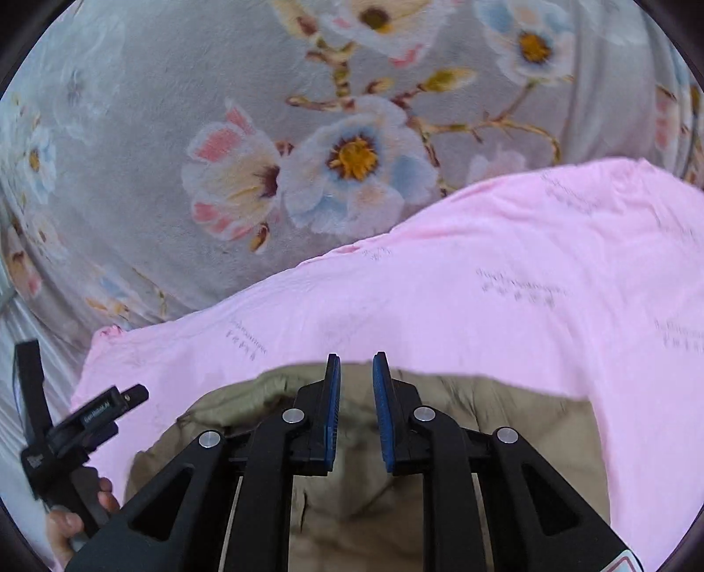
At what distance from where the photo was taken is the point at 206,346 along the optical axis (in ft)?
1.25

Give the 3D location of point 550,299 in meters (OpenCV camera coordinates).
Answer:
(0.191, 0.004, 0.216)

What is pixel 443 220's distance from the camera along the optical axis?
0.36m

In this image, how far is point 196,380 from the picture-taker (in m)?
0.34

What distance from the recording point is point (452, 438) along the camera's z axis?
2.62 inches

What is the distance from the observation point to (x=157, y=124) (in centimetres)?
23.6

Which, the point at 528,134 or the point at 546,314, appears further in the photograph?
the point at 528,134

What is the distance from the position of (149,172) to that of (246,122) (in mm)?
168

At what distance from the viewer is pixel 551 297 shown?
0.708 feet

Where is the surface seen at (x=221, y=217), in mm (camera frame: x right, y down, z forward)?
(-199, -116, 365)

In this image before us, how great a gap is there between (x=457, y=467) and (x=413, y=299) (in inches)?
9.69

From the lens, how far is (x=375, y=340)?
0.903 feet

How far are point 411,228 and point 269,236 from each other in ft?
0.70

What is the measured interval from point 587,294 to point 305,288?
1.144ft

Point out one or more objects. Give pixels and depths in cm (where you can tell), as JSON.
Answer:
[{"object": "jacket", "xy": [352, 497]}, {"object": "pink sheet", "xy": [527, 286], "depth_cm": 24.0}]

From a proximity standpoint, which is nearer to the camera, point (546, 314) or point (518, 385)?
point (518, 385)

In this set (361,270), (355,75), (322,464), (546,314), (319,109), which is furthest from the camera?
(361,270)

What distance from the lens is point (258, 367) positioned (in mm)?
310
